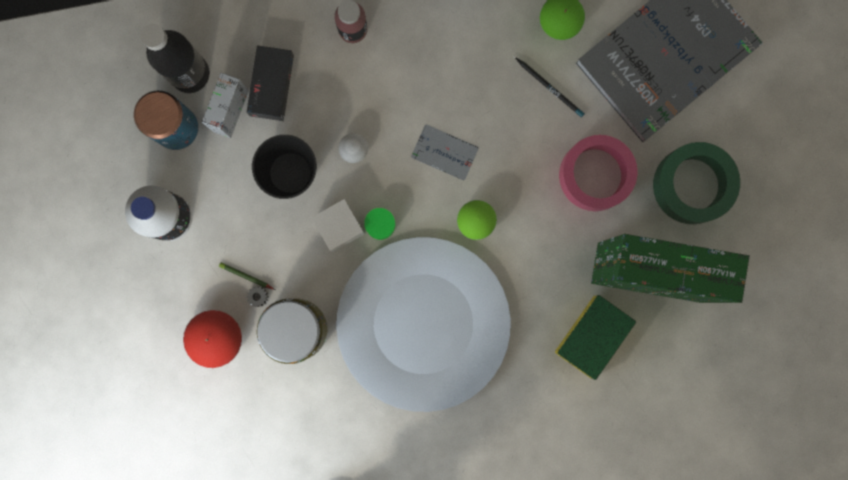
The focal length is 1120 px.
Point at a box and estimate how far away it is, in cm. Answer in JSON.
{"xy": [225, 105], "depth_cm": 154.8}
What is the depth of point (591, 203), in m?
1.587
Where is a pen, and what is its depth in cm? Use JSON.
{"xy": [550, 87], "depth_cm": 163.6}
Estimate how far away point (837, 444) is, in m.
1.619
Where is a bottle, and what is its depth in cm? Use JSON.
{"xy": [351, 21], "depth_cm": 154.8}
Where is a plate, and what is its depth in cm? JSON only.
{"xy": [423, 324], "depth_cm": 162.0}
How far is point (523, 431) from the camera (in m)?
1.616
